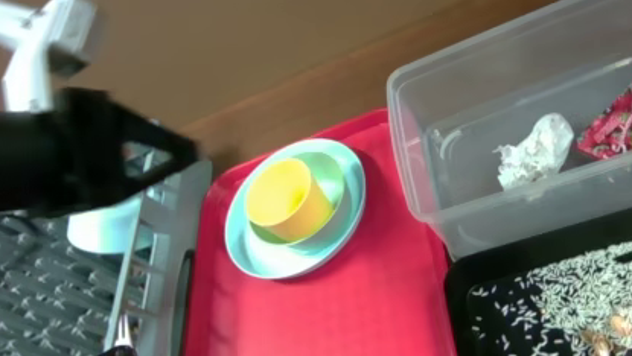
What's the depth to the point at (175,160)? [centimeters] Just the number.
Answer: 35.0
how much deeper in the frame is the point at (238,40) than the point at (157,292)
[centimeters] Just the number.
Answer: 16.2
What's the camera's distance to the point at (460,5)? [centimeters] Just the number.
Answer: 66.2
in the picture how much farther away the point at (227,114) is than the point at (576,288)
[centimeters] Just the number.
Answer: 40.3
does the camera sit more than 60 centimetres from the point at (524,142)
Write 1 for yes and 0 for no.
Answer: 0
